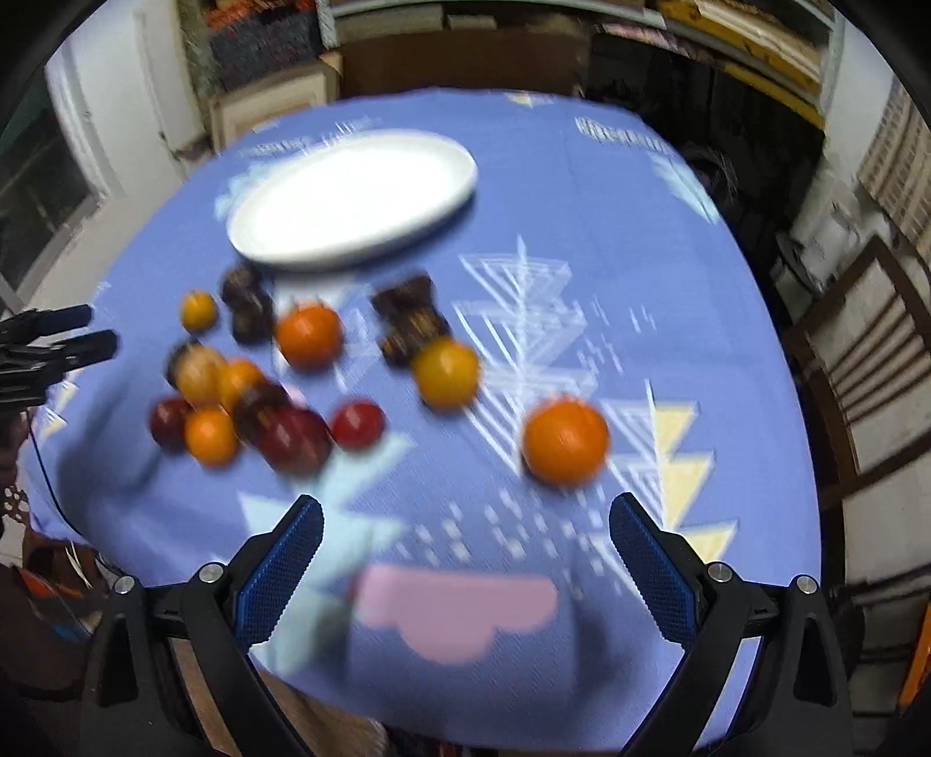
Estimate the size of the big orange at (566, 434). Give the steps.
Real size ~ 4.4 cm
Edge pixels: (566, 397), (566, 485)
Size in pixels = 485 - 397 = 88 px
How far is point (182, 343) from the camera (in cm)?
21.9
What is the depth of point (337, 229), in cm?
29.5
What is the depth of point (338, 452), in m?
0.199
